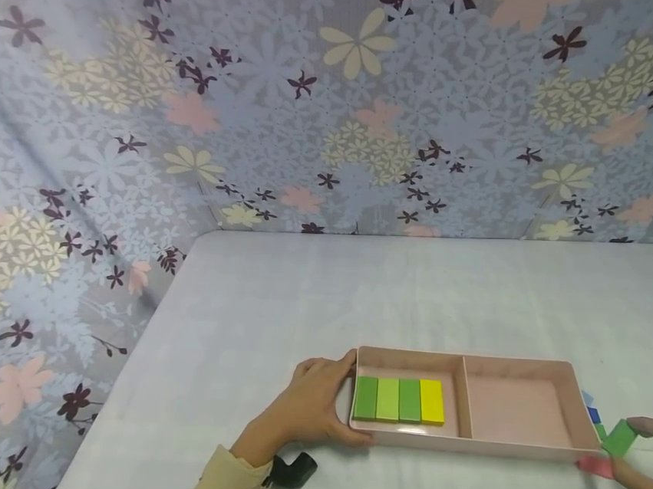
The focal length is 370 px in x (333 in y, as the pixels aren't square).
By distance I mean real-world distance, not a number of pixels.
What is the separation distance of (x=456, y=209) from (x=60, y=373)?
2.207 feet

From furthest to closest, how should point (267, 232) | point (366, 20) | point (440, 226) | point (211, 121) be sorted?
point (267, 232) > point (440, 226) > point (211, 121) > point (366, 20)

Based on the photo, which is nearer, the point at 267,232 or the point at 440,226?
the point at 440,226

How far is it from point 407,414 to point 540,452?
16.4 centimetres

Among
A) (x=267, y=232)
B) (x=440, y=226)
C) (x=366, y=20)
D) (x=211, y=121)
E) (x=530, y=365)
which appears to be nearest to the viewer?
(x=366, y=20)

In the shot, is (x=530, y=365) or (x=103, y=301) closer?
(x=530, y=365)

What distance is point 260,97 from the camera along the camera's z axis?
51.8cm

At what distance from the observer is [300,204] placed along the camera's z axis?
2.357 feet

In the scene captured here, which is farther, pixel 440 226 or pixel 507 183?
pixel 440 226

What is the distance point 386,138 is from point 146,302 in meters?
0.558

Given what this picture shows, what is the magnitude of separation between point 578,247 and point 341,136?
0.555 metres

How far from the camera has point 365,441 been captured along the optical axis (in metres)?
0.448

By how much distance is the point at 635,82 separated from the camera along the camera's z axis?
1.440 ft

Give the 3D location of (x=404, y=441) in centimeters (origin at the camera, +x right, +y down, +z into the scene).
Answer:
(9.6, 26.6, 45.3)

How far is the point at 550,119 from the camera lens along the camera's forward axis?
0.487m

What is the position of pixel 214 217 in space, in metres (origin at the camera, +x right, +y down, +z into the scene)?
(-0.230, -0.063, 0.790)

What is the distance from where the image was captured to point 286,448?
486mm

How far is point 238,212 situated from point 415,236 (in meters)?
0.369

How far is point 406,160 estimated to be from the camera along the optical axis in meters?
0.589

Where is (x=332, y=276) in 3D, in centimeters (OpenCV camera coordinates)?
(1.3, 6.7, 70.8)

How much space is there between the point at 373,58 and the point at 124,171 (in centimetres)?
43.3

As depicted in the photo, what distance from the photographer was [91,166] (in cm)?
56.9

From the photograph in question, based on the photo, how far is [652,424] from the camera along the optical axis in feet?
1.225
